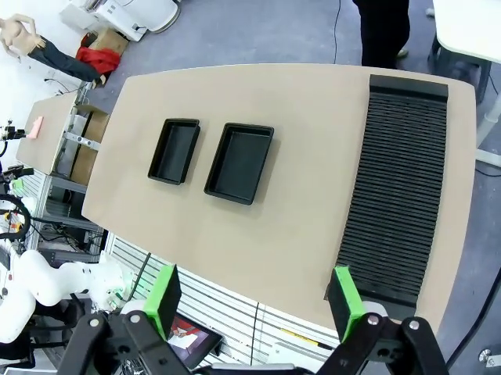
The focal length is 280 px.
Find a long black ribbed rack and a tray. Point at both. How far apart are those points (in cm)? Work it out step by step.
Long black ribbed rack: pixel (388, 234), depth ≈ 48.7 cm
Tray: pixel (176, 144), depth ≈ 80.4 cm
Offset across the image ≈ 53.5 cm
Depth offset = 80.4 − 48.7 = 31.7 cm
Distance = √(offset across the image² + depth offset²) = √(53.5² + 31.7²) = 62.2 cm
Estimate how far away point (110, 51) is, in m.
2.550
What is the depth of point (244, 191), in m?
0.670
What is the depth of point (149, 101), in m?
0.917
